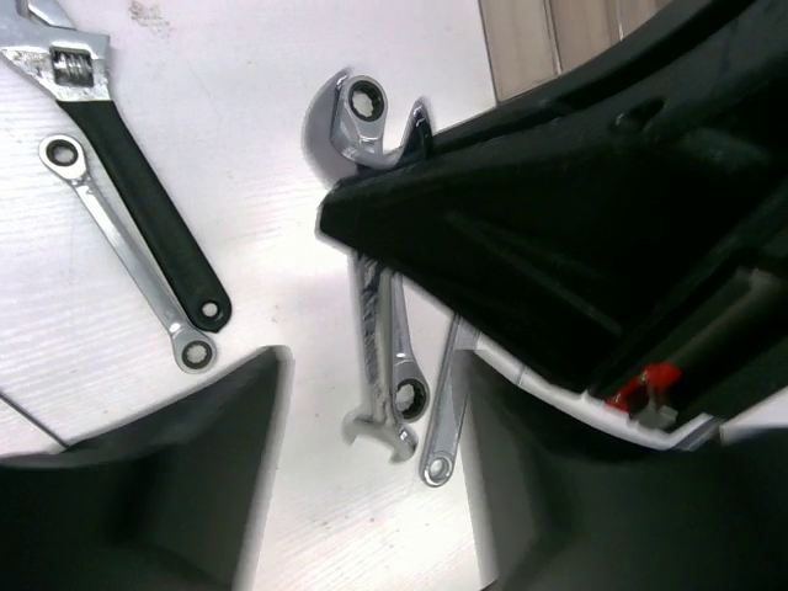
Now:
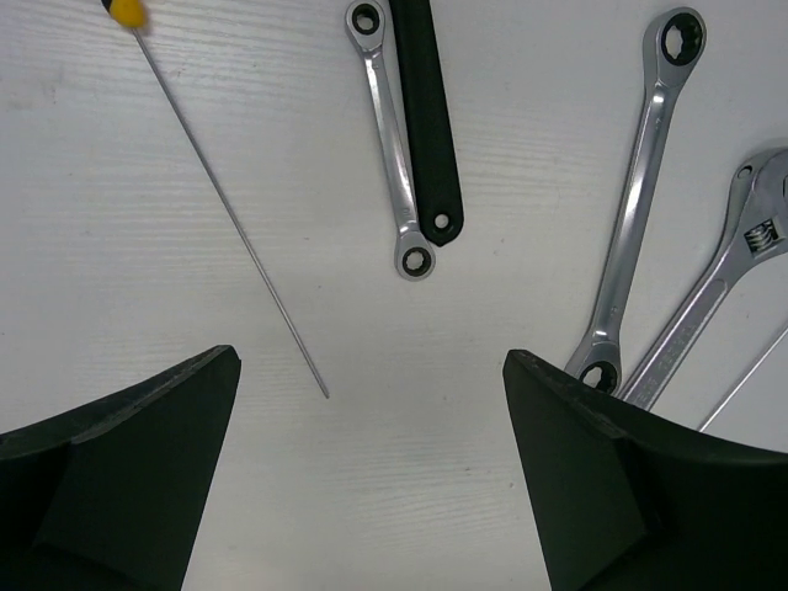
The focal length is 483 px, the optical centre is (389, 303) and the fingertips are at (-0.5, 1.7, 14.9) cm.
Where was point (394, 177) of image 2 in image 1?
[146, 285]
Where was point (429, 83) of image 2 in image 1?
[150, 194]
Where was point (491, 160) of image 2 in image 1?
[239, 241]
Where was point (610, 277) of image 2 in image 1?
[384, 306]
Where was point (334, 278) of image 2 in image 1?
[118, 398]
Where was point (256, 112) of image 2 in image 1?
out of view
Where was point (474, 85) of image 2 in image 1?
[198, 181]
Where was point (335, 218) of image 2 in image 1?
[98, 341]
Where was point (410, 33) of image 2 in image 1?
[115, 155]
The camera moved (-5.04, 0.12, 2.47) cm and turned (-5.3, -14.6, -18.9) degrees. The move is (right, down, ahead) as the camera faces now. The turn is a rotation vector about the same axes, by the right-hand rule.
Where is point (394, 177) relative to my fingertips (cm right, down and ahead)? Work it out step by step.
Same point in image 1: (146, 285)
Lens distortion: small
Corrected for the turn = (146, 285) rotated by (5.3, 14.6, 18.9) degrees = (305, 191)
Disparity in x = 305 - 394 = -89 px
Pixels from centre = 305 - 389 = -84 px
Depth = (focal length × move right - pixels from centre × move ahead) / disparity = (483 × (-5.04) - (-84) × 2.47) / (-89) = (-2434.32 - (-207.48)) / (-89) = -2226.84 / (-89) = 25.0 cm
Right of the camera = (x - centre x) × depth / focal length = (394 - 389) × 25.0 / 483 = 0.3 cm
Down from the camera = (y - centre y) × depth / focal length = (177 - 303) × 25.0 / 483 = -6.5 cm
Offset = (right, down, depth) - fingertips = (0.3, -6.5, 25.0) - (-0.5, 1.7, 14.9) = (0.8, -8.2, 10.1) cm
Would the fingertips close on that exact spot? no
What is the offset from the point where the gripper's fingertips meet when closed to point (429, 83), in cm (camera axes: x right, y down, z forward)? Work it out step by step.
Same point in image 1: (150, 194)
Lens distortion: small
Corrected for the turn = (150, 194) rotated by (5.3, 14.6, 18.9) degrees = (333, 107)
Disparity in x = 333 - 429 = -96 px
Pixels from centre = 333 - 389 = -56 px
Depth = (focal length × move right - pixels from centre × move ahead) / disparity = (483 × (-5.04) - (-56) × 2.47) / (-96) = (-2434.32 - (-138.32)) / (-96) = -2296 / (-96) = 23.9 cm
Right of the camera = (x - centre x) × depth / focal length = (429 - 389) × 23.9 / 483 = 2.0 cm
Down from the camera = (y - centre y) × depth / focal length = (83 - 303) × 23.9 / 483 = -10.9 cm
Offset = (right, down, depth) - fingertips = (2.0, -10.9, 23.9) - (-0.5, 1.7, 14.9) = (2.5, -12.6, 9.0) cm
Would the fingertips close on that exact spot? no
